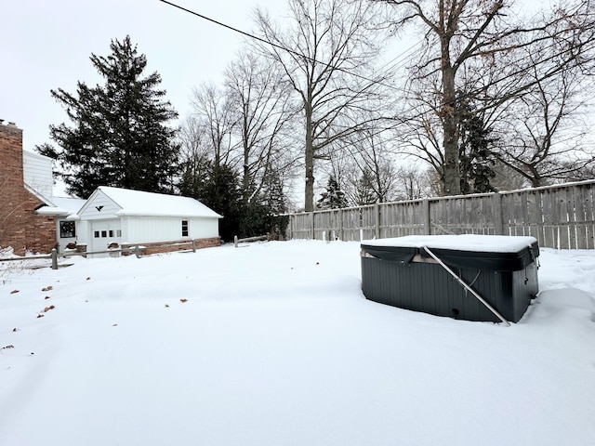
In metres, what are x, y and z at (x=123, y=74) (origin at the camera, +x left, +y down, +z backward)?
(14.98, -12.74, -22.91)

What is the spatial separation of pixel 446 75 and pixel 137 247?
12.6m

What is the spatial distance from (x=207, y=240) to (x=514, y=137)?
1767cm

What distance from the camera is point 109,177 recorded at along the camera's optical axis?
852 inches

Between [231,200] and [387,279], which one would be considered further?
[231,200]

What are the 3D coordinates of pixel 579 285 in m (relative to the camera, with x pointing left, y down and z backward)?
(-3.94, 0.88, -3.72)

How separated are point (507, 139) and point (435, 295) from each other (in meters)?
15.9

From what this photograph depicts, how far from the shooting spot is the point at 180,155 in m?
26.3

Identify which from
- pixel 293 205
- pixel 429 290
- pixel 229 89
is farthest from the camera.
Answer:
pixel 293 205

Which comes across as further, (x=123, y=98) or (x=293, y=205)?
(x=293, y=205)

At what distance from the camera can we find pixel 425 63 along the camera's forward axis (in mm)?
8688

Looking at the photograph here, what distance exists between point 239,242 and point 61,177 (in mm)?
16463

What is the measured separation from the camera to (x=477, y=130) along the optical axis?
1375 centimetres

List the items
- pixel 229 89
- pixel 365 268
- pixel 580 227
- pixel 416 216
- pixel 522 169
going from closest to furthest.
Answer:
pixel 365 268 → pixel 580 227 → pixel 416 216 → pixel 522 169 → pixel 229 89

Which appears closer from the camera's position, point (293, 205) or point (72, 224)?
point (72, 224)

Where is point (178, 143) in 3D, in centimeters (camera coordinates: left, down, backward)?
(1166, -782, -2622)

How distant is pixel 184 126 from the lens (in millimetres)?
28875

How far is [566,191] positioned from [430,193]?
84.7ft

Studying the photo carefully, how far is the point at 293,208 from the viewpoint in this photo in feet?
104

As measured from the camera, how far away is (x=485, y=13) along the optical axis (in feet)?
19.0

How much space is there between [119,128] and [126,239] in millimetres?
13866

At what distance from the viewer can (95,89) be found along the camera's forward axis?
21.8 m

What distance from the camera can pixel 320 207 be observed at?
29.2m
